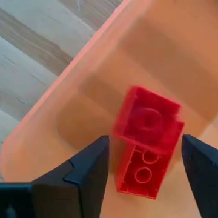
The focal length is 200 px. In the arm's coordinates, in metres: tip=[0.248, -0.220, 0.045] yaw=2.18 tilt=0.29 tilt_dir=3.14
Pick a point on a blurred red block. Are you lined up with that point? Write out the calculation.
Blurred red block: at (148, 121)
Spot straight below the gripper: (140, 134)
Error right in the image ≈ 0.006 m
Error up in the image ≈ 0.008 m
Image right, in the arm's axes = (cos(yaw), sin(yaw)) = (cos(2.18), sin(2.18)) = (-0.572, 0.820)
Image up, in the arm's axes = (-sin(yaw), cos(yaw)) = (-0.820, -0.572)
Move = error right * image right + error up * image up = 0.006 * (-0.572, 0.820) + 0.008 * (-0.820, -0.572) = (-0.010, 0.000) m
Goal = tip + move = (0.248, -0.220) + (-0.010, 0.000) = (0.238, -0.220) m
Length of the move = sqrt((-0.010)^2 + 0.000^2) = 0.010 m
Lined up (within 0.02 m)? 0.010 < 0.02, so yes
